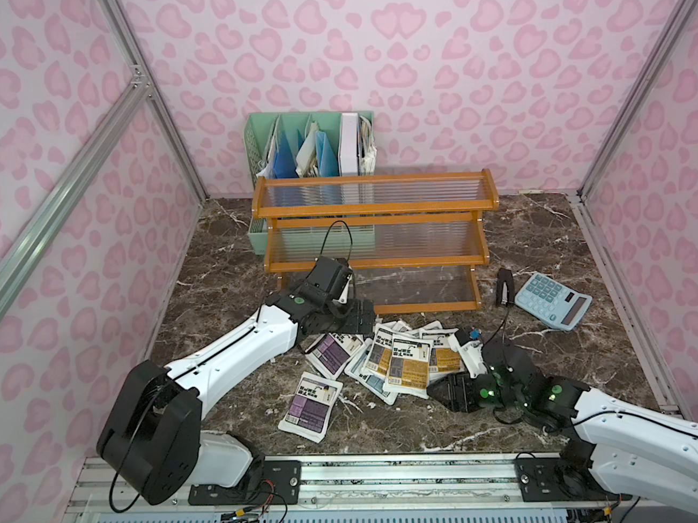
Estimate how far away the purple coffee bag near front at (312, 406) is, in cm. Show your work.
Actual size ≈ 8.9 cm
Edges: (292, 398), (331, 414)
Size in pixels = √((331 - 292)² + (414 - 398)²) = 42 px
Focal length ≈ 400 px
Distance = focal length · actual size / size in pixels = 400 · 8.9 / 42 = 84.8 cm
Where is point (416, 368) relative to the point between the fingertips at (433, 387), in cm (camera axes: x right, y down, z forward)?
-3.1, -2.6, 3.3
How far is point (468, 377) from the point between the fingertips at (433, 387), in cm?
10.6
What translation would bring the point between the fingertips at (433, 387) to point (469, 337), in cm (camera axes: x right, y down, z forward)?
6.2, -11.2, -4.2
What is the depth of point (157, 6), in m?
0.86
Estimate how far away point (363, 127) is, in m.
1.03
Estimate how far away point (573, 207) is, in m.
1.23
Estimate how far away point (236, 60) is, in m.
0.95
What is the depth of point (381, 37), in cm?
92.6
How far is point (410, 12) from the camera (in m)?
0.88
